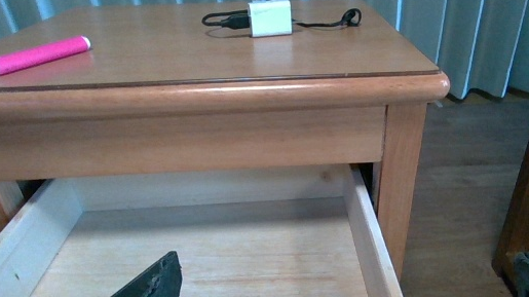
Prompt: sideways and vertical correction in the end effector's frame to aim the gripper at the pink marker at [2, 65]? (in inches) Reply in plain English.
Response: To center the pink marker at [2, 65] on the tool axis, the gripper moves 11.3 in to the left and 1.2 in down.

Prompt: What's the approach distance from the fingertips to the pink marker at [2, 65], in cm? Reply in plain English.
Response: Depth-wise, along the approach, the pink marker at [2, 65] lies in front of the fingers by 29.0 cm.

